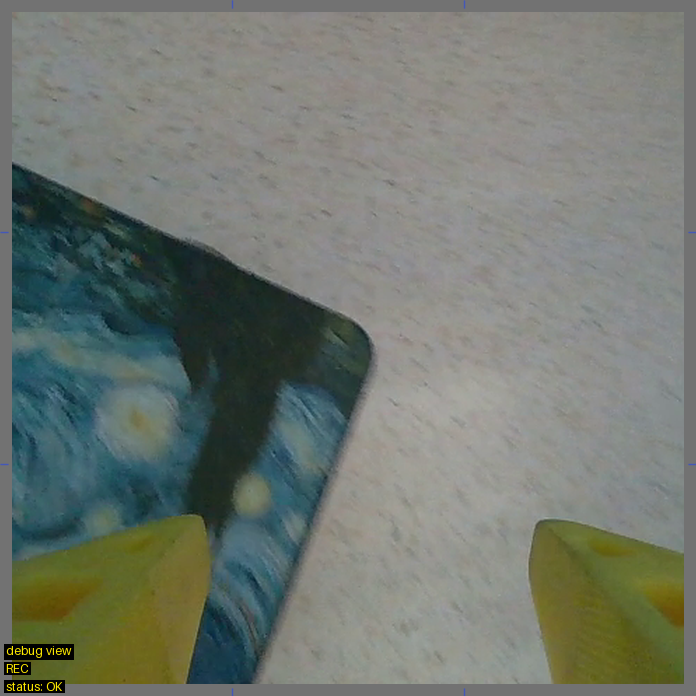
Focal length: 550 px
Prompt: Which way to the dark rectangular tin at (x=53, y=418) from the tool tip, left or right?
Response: Left

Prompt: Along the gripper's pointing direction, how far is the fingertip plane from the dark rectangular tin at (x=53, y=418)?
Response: Around 5.8 cm

